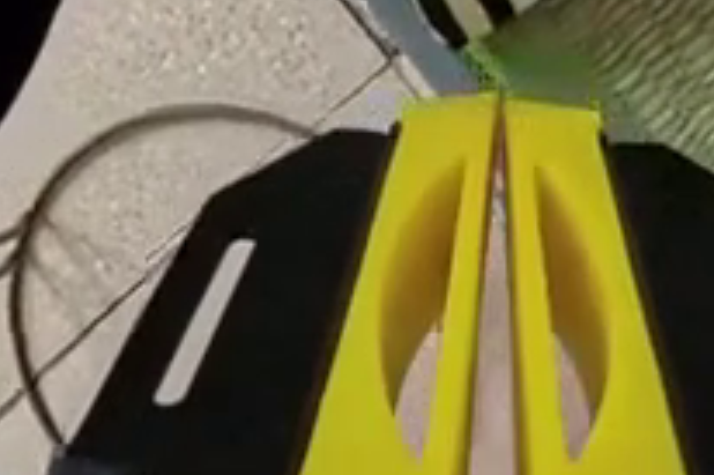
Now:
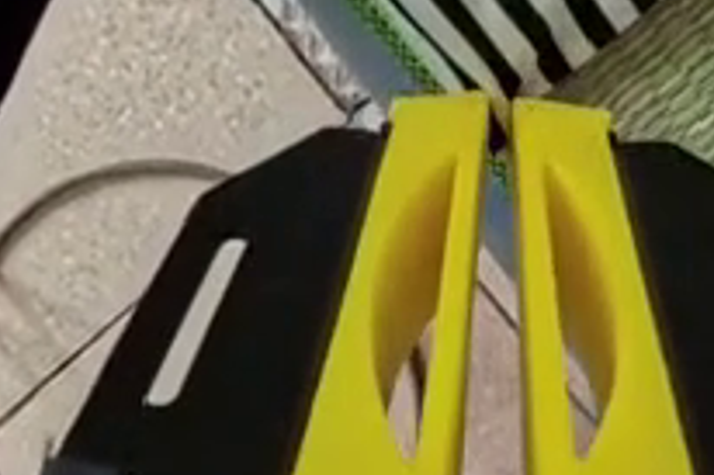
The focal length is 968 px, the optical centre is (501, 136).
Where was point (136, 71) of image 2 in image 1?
[179, 15]
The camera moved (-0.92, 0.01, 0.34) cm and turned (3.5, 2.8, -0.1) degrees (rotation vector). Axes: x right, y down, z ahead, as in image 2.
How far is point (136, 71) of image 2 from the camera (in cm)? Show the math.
Match in image 1: (179, 15)
Lens distortion: too large to triangulate
Depth by eye ≈ 94.5 cm
